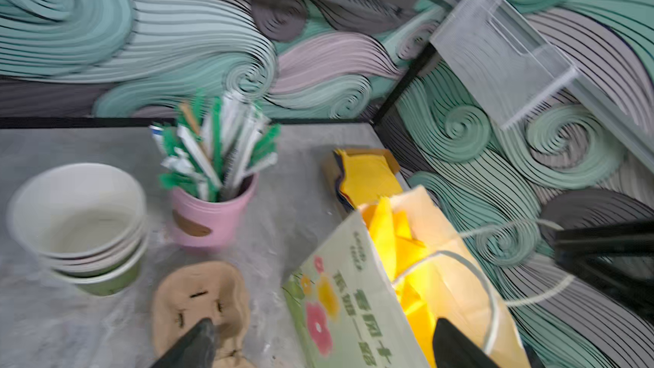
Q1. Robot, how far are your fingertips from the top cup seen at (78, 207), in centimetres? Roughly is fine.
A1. 31

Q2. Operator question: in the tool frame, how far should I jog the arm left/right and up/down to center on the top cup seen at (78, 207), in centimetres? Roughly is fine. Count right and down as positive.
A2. (-26, 6)

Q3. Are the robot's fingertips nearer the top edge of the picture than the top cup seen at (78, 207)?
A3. no

